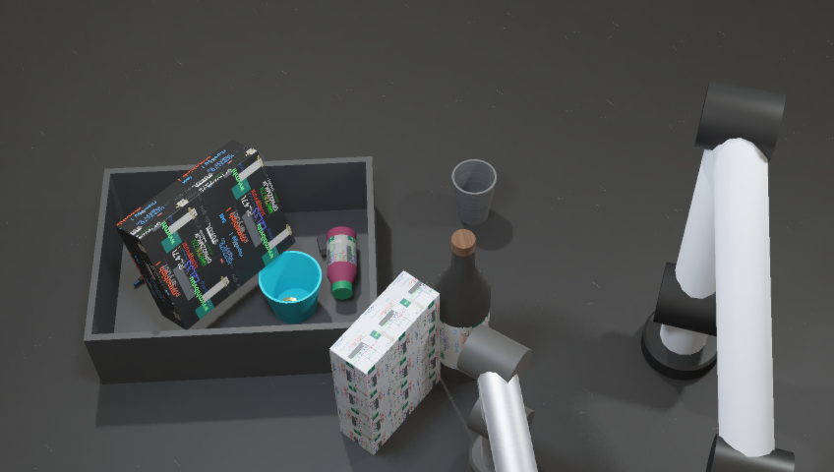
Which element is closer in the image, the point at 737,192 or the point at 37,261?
the point at 737,192

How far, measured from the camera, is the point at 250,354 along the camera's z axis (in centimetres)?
180.6

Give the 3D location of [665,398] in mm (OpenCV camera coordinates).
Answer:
(350, 230, 1826)

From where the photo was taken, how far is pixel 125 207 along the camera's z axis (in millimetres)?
1996

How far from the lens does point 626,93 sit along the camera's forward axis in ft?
7.100

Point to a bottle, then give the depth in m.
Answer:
[341, 261], 1.909 m

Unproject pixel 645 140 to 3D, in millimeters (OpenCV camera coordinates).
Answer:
(372, -156, 2104)

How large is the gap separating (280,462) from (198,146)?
593 mm

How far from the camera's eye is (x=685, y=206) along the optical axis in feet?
6.642

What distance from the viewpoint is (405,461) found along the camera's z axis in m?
1.775

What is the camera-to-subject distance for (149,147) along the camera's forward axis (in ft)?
6.932

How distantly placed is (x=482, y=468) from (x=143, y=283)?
0.597m

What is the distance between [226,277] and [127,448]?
0.273 m

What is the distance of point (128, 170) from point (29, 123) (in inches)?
12.44

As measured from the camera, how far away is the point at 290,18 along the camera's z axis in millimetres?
2281

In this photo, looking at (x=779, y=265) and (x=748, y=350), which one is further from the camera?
(x=779, y=265)

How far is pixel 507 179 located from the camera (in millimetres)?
2061

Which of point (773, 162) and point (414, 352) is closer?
point (414, 352)
